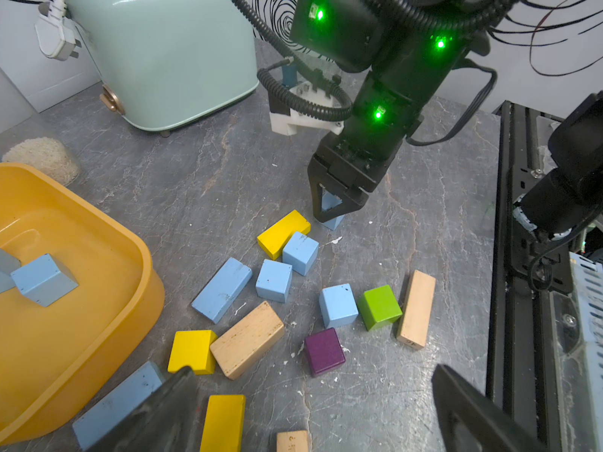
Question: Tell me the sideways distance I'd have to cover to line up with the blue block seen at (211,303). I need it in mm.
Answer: 101 mm left.

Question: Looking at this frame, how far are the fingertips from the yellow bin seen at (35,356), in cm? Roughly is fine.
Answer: ~29 cm.

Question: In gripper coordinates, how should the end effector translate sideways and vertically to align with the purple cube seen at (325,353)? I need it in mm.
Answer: 9 mm right, then 102 mm down.

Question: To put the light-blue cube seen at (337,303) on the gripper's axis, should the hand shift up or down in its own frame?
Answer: Down.

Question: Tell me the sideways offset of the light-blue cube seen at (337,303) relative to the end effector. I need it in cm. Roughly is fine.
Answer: 2 cm right.

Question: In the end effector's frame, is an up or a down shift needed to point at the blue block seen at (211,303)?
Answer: Down.

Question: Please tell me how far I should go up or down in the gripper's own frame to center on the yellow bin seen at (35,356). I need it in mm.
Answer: 109 mm down.

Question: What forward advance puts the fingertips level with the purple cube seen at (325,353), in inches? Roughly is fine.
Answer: ~3 in.

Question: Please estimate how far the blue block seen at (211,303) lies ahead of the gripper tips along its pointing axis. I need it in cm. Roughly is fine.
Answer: ~13 cm.

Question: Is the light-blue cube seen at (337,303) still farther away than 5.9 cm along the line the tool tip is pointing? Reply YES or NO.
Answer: YES.

